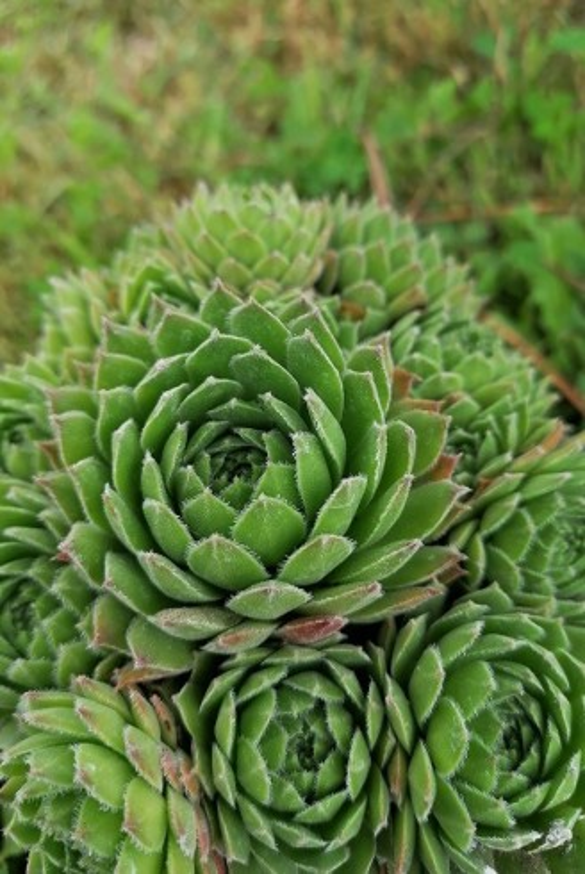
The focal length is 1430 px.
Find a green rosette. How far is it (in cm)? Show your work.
Location: (248, 486)
Edge pixels: (49, 475), (459, 496)
Size in the image = √((459 - 49)² + (496 - 475)²) = 411 px
Actual size ≈ 8.0 cm
Distance = focal length · actual size / size in the image = 1430 · 8.0 / 411 = 27.8 cm
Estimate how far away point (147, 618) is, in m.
0.276
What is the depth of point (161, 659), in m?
0.276
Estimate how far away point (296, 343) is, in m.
0.278
